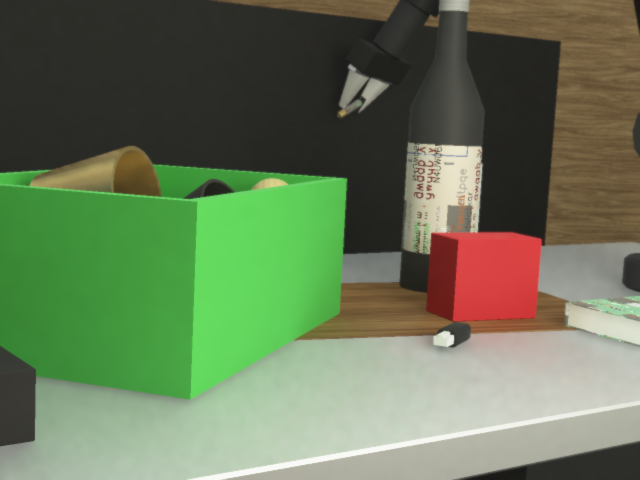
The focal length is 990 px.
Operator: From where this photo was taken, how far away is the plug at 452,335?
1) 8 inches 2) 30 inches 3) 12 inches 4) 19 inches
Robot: 2
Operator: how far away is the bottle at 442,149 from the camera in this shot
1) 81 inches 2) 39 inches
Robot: 2
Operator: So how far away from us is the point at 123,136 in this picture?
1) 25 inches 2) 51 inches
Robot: 2
